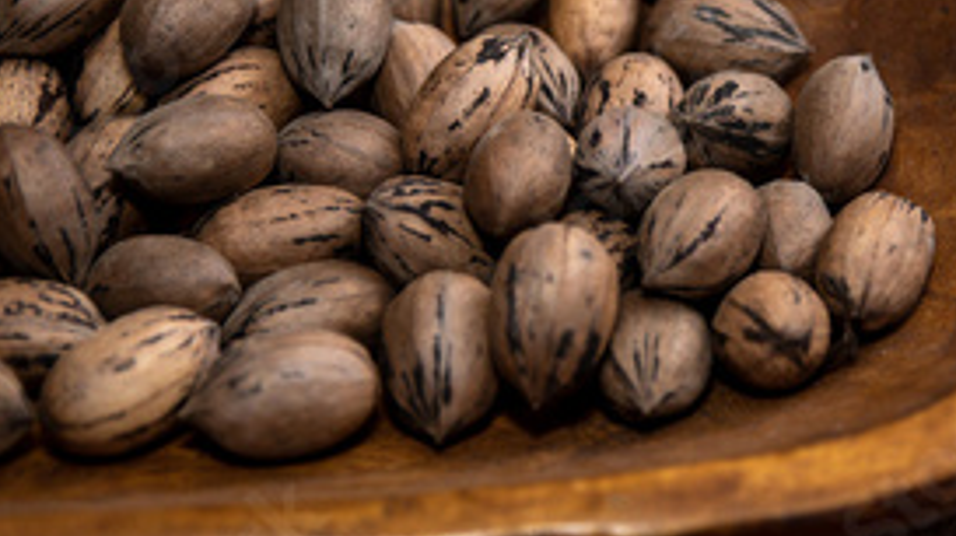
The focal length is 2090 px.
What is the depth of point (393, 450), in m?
0.405
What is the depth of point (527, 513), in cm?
35.3
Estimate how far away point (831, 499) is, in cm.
35.7
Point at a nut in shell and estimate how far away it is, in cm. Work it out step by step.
Pixel: (285, 394)
Endpoints: (187, 415), (376, 376)
Size in the image = √((376 - 187)² + (415 - 376)²) = 193 px
Real size ≈ 3.6 cm
Distance = focal length · real size / size in the image = 2090 · 3.6 / 193 = 39.0 cm
